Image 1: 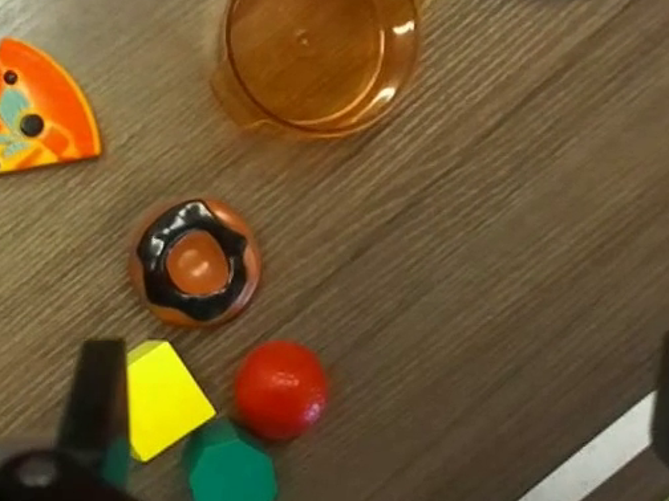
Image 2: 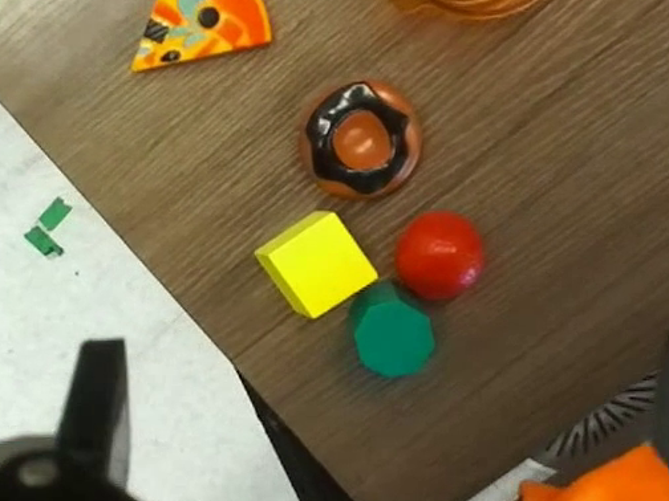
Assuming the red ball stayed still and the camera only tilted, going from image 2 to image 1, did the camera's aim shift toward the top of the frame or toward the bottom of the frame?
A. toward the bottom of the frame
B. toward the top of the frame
B.
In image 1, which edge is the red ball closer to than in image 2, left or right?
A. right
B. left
B.
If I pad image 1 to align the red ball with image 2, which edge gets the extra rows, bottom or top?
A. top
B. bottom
B.
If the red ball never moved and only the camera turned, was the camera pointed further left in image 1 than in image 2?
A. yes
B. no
B.
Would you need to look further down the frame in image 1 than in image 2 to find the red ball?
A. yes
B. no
A.
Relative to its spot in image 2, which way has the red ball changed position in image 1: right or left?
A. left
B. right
A.
